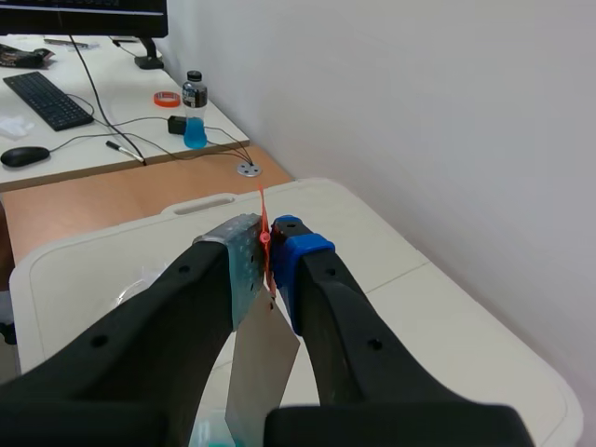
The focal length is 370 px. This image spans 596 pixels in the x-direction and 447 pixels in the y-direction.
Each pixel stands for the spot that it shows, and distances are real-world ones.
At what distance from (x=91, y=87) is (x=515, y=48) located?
133.1 cm

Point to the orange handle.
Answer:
[264,234]

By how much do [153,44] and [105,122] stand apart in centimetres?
60.9

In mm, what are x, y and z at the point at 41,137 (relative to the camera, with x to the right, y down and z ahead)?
(-740, -238, 1015)

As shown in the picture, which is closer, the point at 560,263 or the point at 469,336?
the point at 469,336

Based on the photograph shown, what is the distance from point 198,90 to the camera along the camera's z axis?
999 mm

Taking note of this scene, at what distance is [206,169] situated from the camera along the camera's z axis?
3.446ft

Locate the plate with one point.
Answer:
(261, 368)

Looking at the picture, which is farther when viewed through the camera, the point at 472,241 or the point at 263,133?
the point at 263,133

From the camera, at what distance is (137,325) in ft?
0.223

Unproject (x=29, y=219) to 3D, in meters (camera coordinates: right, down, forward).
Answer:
(-0.610, -0.005, 0.800)

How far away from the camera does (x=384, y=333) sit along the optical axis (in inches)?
2.70

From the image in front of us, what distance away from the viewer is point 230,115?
4.240ft

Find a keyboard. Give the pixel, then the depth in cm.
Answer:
[49, 99], 115.2 cm

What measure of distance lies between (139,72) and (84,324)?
1.336m

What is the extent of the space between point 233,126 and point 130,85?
1.521 ft

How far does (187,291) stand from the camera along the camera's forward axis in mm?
82

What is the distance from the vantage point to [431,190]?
72.0cm

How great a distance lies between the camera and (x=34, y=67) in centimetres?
133.2

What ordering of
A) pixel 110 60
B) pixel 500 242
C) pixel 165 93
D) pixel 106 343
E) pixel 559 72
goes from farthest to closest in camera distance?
pixel 110 60 > pixel 165 93 > pixel 500 242 > pixel 559 72 > pixel 106 343
